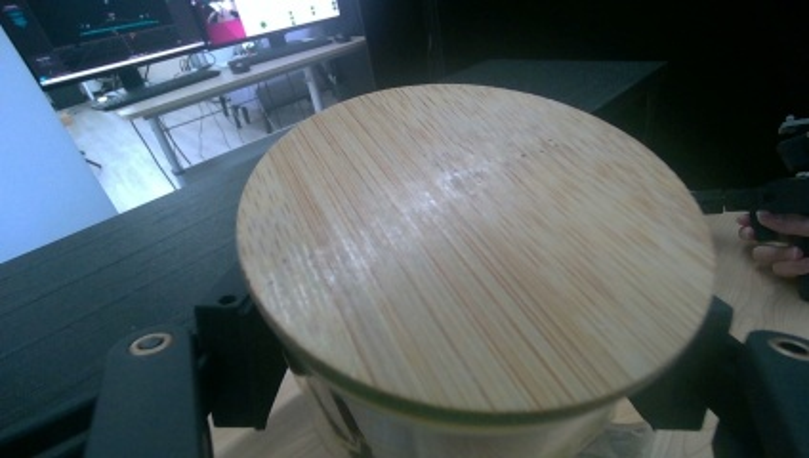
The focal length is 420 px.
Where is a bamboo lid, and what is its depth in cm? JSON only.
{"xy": [476, 250], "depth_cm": 7.3}
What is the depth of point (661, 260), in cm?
7.0
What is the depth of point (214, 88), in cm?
142.2
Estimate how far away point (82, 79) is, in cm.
142.7
